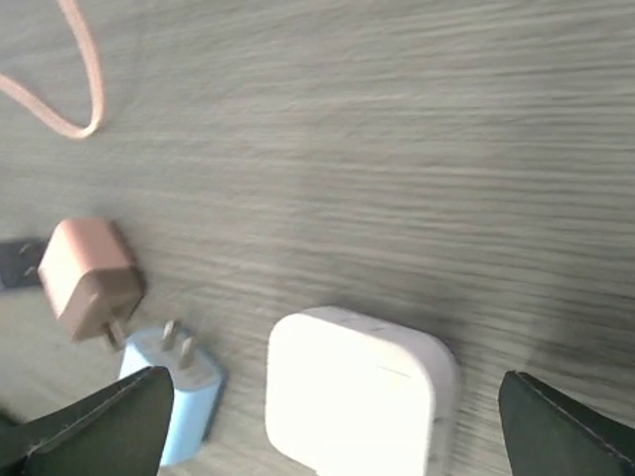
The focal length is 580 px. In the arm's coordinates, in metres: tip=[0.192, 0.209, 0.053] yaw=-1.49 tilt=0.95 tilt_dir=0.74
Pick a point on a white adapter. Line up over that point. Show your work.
White adapter: pixel (362, 387)
Where the gripper would land: (389, 367)
Error right in the picture: about -0.010 m
Error up in the picture: about -0.008 m
Picture right, in the arm's axes = (cos(yaw), sin(yaw)) = (cos(-1.49), sin(-1.49)) = (0.081, -0.997)
Picture up, in the arm's axes = (-sin(yaw), cos(yaw)) = (0.997, 0.081)
Move = error right * picture right + error up * picture up = -0.010 * (0.081, -0.997) + (-0.008) * (0.997, 0.081) = (-0.009, 0.009) m
Goal = tip + move = (0.192, 0.209) + (-0.009, 0.009) = (0.183, 0.218) m
Length of the move = sqrt((-0.009)^2 + 0.009^2) = 0.013 m
Already lined up (within 0.02 m)? 0.013 < 0.02, so yes
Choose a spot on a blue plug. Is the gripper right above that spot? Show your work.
Blue plug: pixel (170, 347)
Where the gripper would land: (389, 367)
Error right in the picture: about -0.114 m
Error up in the picture: about -0.013 m, after correcting for the viewing angle (in raw pixels, the point is above the landing spot)
Picture right, in the arm's axes = (cos(yaw), sin(yaw)) = (cos(-1.49), sin(-1.49)) = (0.081, -0.997)
Picture up, in the arm's axes = (-sin(yaw), cos(yaw)) = (0.997, 0.081)
Move = error right * picture right + error up * picture up = -0.114 * (0.081, -0.997) + (-0.013) * (0.997, 0.081) = (-0.022, 0.113) m
Goal = tip + move = (0.192, 0.209) + (-0.022, 0.113) = (0.170, 0.322) m
Length of the move = sqrt((-0.022)^2 + 0.113^2) = 0.115 m
Lined up (within 0.02 m)? 0.115 >= 0.02, so no
